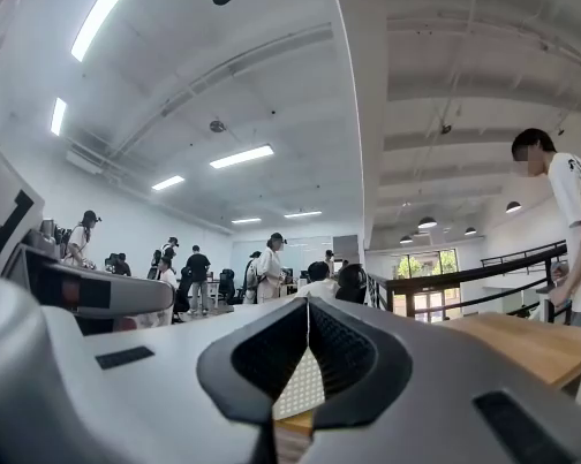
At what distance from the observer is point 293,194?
18.942 ft

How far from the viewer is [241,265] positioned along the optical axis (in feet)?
21.617

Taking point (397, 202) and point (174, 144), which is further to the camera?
point (397, 202)

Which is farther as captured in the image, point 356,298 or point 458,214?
point 458,214

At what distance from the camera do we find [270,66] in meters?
1.789

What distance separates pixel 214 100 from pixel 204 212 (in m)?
4.283

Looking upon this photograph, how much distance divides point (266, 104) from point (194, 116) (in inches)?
55.84

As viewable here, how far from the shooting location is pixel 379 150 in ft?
4.485

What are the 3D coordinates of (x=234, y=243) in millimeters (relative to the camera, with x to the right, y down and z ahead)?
(-2219, 474, 6841)

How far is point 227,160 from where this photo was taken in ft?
8.875

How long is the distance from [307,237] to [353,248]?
5.488 feet

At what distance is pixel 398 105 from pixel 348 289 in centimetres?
318.8

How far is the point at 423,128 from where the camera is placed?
2.654 metres

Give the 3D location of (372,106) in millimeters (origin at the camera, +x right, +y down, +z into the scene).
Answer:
(555, -855, 931)

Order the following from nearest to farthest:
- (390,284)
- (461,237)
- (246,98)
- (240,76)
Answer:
(390,284)
(240,76)
(246,98)
(461,237)

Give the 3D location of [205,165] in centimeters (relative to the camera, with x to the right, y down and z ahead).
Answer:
(-228.8, -173.4, 423.4)

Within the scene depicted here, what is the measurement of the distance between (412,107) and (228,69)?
10.163 ft

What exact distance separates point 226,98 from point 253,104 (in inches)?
17.81

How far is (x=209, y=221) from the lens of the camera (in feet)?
19.764

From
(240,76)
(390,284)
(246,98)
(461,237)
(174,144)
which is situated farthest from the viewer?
(461,237)

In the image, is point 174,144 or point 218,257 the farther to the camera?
point 218,257

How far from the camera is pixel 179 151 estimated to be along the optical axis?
3.607 metres

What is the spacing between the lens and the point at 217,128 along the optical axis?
2.006 m
